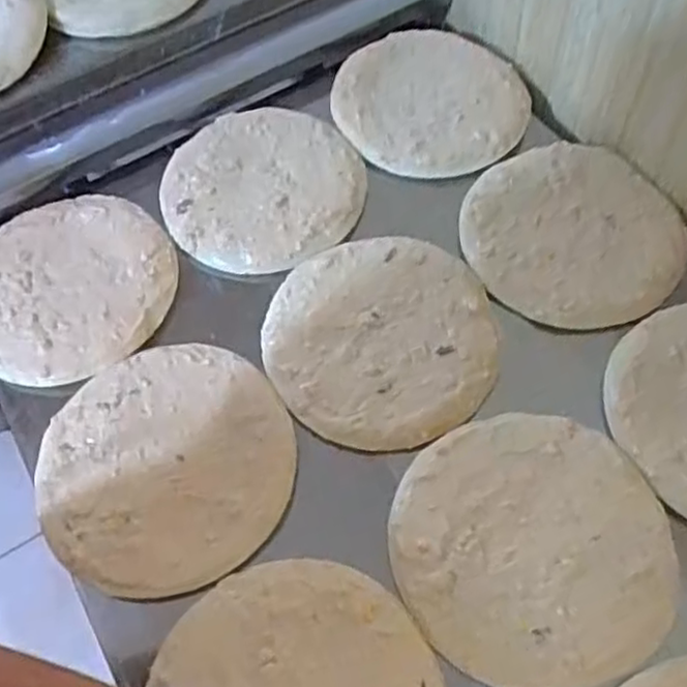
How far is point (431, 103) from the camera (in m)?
0.77
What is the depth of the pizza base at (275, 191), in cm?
72.7
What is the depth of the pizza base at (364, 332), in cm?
63.5
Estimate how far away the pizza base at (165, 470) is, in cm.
58.9
